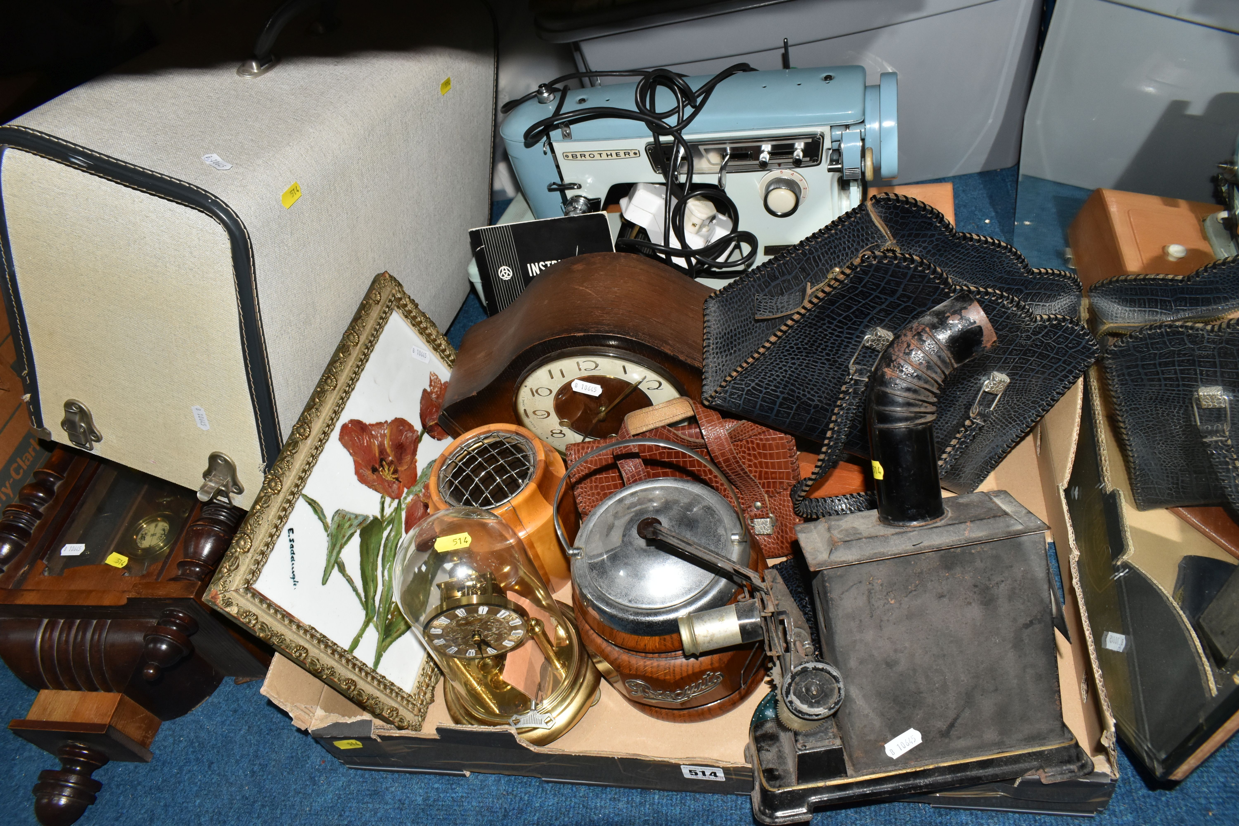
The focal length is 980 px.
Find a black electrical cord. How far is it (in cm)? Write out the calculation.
Position in the image: (672, 162)
Edge pixels: (592, 73), (743, 266)
Span in pixels = √((743 − 592)² + (266 − 73)²) = 245 px
Physical span ≈ 22.5 cm
Distance = focal length × physical span / span in pixels = 980 × 22.5 / 245 = 90.0 cm
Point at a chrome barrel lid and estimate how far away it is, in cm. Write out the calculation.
Position in the image: (650, 567)
Edge pixels: (584, 602), (731, 505)
Span in pixels = √((731 − 584)² + (602 − 505)²) = 176 px
Physical span ≈ 11.9 cm
Distance = focal length × physical span / span in pixels = 980 × 11.9 / 176 = 66.3 cm
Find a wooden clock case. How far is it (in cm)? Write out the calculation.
Position in the image: (575, 322)
Edge pixels: (449, 384), (709, 287)
Span in pixels = √((709 − 449)² + (384 − 287)²) = 278 px
Physical span ≈ 23.3 cm
Distance = focal length × physical span / span in pixels = 980 × 23.3 / 278 = 82.1 cm
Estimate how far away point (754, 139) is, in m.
0.87
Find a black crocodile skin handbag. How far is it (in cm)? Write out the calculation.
Position in the image: (859, 310)
Edge pixels: (706, 340), (1089, 336)
Span in pixels = √((1089 − 706)² + (340 − 336)²) = 383 px
Physical span ≈ 29.5 cm
Distance = focal length × physical span / span in pixels = 980 × 29.5 / 383 = 75.5 cm
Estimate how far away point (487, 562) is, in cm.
75.0
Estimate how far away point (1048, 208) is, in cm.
100.9
